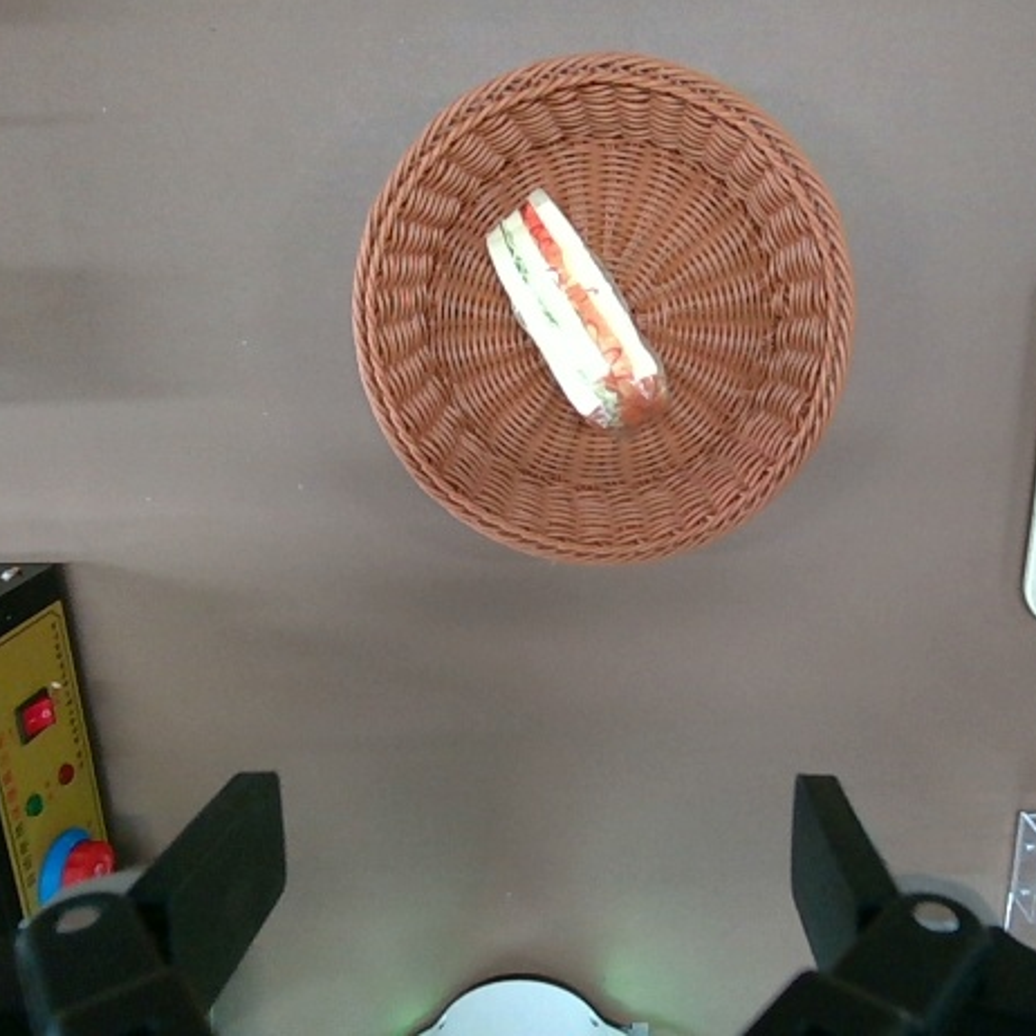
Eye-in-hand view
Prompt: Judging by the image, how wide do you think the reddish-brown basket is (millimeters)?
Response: approximately 289 millimeters

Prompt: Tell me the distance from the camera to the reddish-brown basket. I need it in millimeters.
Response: approximately 533 millimeters

